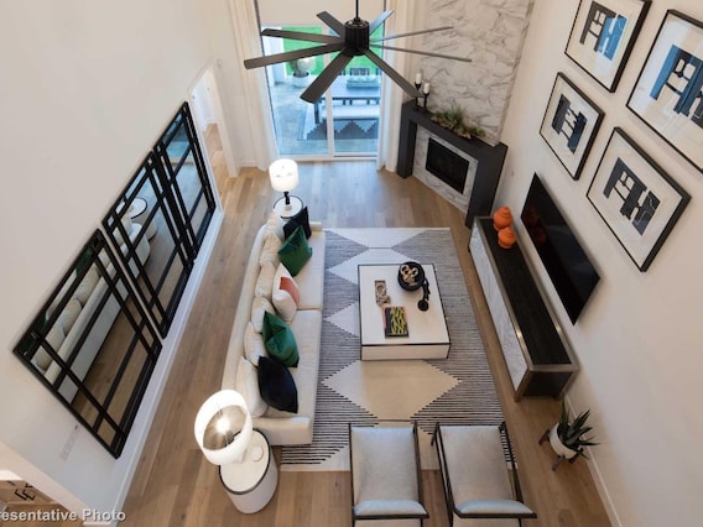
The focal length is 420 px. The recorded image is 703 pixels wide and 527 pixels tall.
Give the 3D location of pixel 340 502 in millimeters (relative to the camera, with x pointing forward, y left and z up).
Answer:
(3404, 84, -1920)

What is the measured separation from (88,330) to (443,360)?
3170mm

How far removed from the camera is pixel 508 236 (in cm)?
475

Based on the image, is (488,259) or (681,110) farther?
(488,259)

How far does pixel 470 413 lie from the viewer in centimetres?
392

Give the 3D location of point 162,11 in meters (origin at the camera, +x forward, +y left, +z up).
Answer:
(4.17, 1.86, 2.48)

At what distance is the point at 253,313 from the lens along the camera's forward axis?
3794 mm

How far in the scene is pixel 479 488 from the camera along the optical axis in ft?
10.0

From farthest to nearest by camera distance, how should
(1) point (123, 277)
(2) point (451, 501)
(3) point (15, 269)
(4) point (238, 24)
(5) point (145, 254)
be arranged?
(4) point (238, 24)
(5) point (145, 254)
(1) point (123, 277)
(2) point (451, 501)
(3) point (15, 269)

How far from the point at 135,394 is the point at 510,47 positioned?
5165mm

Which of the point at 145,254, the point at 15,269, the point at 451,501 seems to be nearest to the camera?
the point at 15,269

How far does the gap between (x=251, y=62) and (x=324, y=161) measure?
4643mm

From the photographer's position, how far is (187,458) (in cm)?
369

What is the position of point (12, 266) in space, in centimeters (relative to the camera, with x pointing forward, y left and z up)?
(239, 191, -2)

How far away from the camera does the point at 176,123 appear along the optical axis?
4587 millimetres

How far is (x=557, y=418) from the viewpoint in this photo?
12.8 ft

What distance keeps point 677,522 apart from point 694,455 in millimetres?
512

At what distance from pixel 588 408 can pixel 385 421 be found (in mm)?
1718

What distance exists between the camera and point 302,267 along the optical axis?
4.78 metres

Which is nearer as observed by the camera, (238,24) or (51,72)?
(51,72)

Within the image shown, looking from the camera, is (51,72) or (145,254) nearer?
(51,72)

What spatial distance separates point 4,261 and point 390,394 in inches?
124

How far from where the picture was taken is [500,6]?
4534 millimetres
